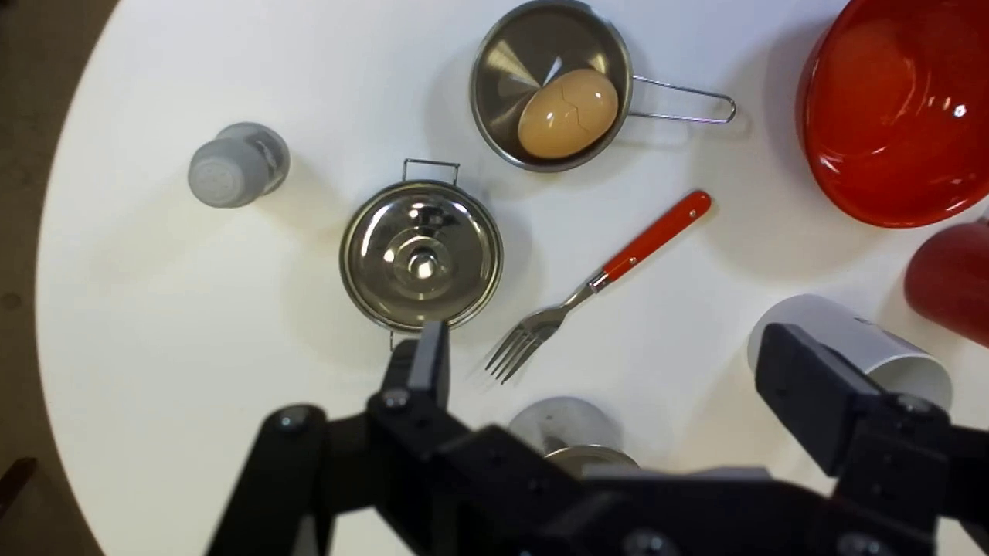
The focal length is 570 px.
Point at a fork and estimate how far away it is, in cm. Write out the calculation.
Pixel: (597, 281)
Edges: (489, 371), (702, 191)
Apparent size = √((702 − 489)² + (371 − 191)²) = 279 px
Actual size ≈ 19.5 cm
Distance = focal length × actual size / apparent size = 570 × 19.5 / 279 = 39.8 cm
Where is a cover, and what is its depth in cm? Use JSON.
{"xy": [421, 255], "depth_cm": 34.6}
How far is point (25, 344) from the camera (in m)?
1.108
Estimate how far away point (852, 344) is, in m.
0.347
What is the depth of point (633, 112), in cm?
36.1
